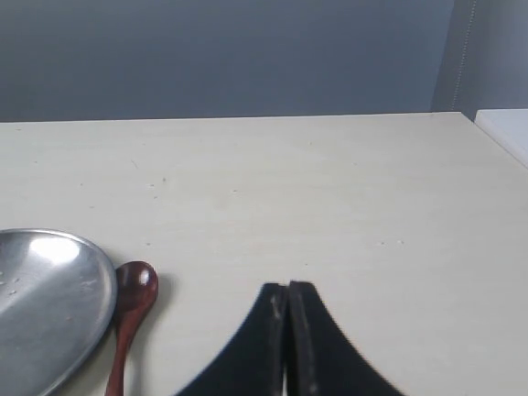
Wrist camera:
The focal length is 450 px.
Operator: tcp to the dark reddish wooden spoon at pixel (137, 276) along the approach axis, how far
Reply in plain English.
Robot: The remaining forward travel before the fingers are even with the dark reddish wooden spoon at pixel (137, 276) is 21.6 centimeters.
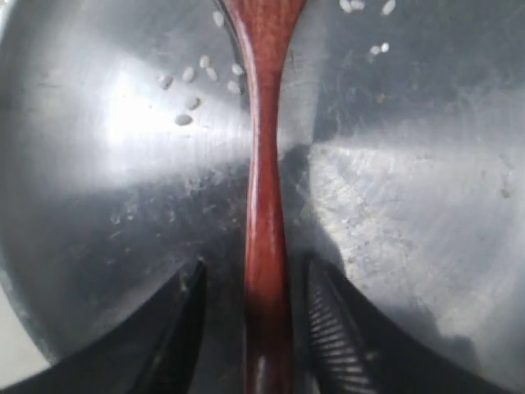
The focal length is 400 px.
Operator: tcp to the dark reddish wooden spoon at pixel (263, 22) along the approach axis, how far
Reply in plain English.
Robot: The remaining forward travel before the fingers are even with the dark reddish wooden spoon at pixel (263, 22) is 2.5 centimeters.
